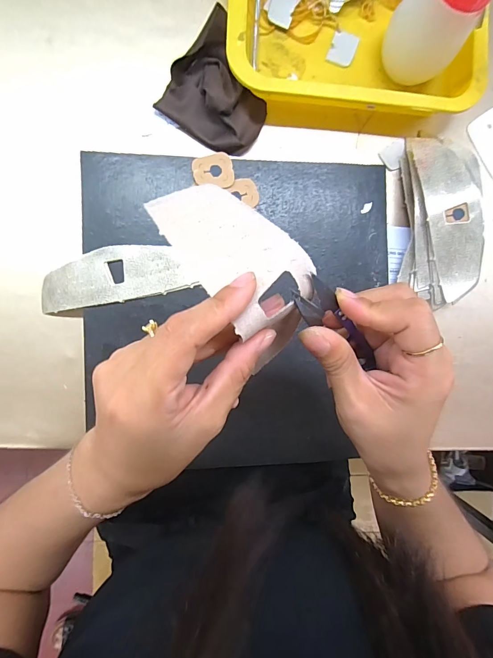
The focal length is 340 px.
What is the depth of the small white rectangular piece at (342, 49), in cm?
35.6
